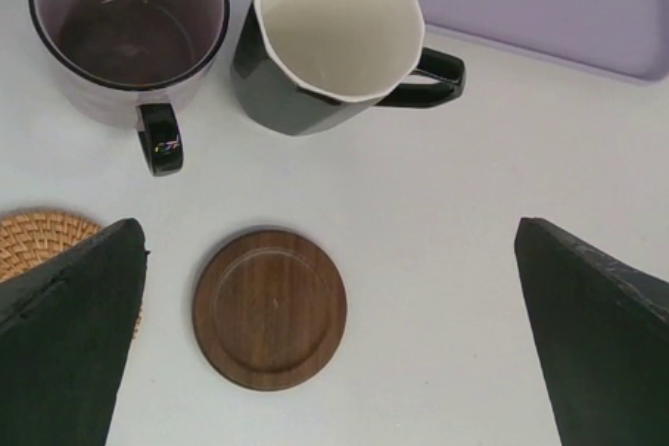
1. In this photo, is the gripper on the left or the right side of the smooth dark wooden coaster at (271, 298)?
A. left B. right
B
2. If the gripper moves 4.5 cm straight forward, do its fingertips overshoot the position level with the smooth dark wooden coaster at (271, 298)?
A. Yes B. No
B
